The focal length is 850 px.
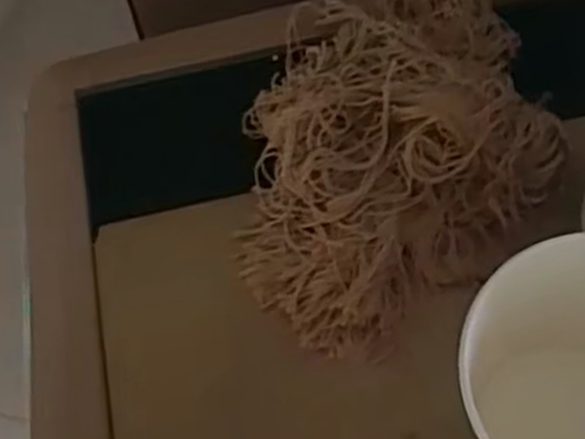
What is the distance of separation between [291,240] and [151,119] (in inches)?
7.35

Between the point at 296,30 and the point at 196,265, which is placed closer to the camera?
the point at 196,265

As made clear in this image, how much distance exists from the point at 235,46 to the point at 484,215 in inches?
10.76

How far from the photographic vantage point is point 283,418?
1.926ft

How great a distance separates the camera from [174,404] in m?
0.601

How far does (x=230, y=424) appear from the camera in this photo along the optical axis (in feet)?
1.940

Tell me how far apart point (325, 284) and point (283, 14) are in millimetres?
282

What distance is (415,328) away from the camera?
59.5 centimetres

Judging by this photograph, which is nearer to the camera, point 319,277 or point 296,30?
point 319,277

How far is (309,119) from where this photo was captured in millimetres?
610

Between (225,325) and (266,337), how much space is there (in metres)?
0.033

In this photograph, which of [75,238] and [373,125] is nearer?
[373,125]

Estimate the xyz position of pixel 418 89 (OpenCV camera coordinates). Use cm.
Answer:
(9.0, -9.3, 60.3)

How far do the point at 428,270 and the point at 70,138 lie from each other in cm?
32.0

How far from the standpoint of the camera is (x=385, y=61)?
25.10 inches

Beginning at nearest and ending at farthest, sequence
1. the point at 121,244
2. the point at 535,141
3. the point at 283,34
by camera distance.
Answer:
1. the point at 535,141
2. the point at 121,244
3. the point at 283,34

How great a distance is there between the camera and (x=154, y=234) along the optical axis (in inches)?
25.99

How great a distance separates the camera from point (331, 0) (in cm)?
74.4

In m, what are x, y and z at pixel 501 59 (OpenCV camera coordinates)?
(0.167, -0.128, 0.672)

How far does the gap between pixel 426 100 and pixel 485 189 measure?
77 millimetres

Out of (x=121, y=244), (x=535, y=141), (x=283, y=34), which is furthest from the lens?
(x=283, y=34)

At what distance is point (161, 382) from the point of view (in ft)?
1.998

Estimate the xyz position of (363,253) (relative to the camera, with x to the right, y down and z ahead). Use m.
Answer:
(0.050, 0.024, 0.599)
